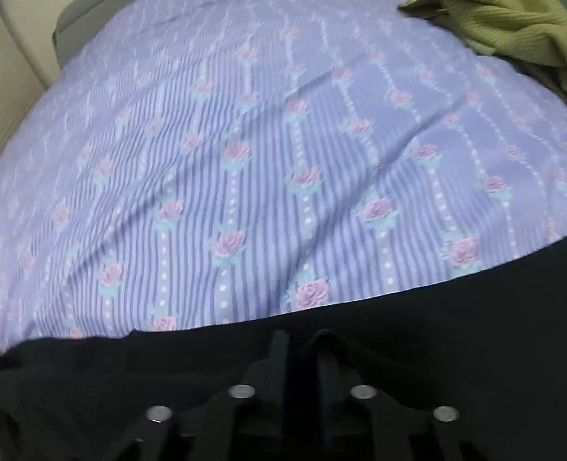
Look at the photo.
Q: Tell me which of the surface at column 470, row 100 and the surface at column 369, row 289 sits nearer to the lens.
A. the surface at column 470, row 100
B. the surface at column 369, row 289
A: B
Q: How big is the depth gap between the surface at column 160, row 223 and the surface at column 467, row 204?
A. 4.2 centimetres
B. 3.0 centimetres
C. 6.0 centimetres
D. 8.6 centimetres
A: B
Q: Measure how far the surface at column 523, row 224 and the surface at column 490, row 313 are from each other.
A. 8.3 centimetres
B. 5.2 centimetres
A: A
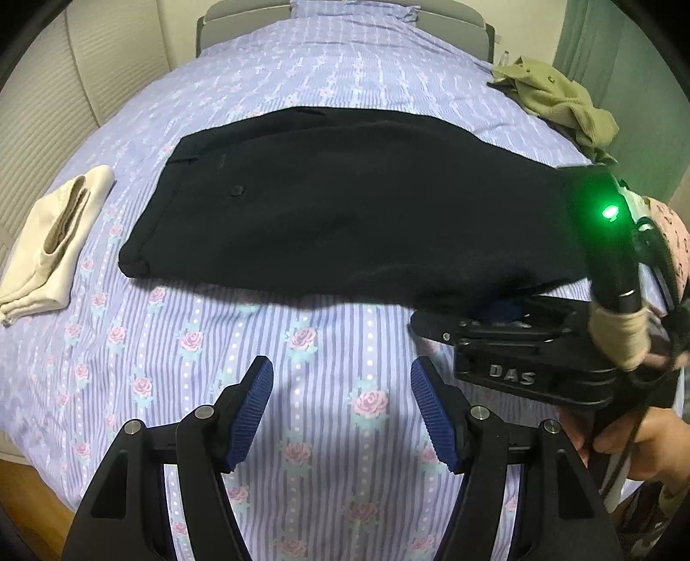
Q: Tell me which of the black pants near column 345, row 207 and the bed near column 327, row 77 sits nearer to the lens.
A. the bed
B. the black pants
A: B
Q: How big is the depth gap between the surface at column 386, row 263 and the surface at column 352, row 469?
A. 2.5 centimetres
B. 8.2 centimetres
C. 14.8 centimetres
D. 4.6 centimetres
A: D
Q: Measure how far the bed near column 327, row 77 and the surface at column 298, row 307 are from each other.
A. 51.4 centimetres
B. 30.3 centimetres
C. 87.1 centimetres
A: A
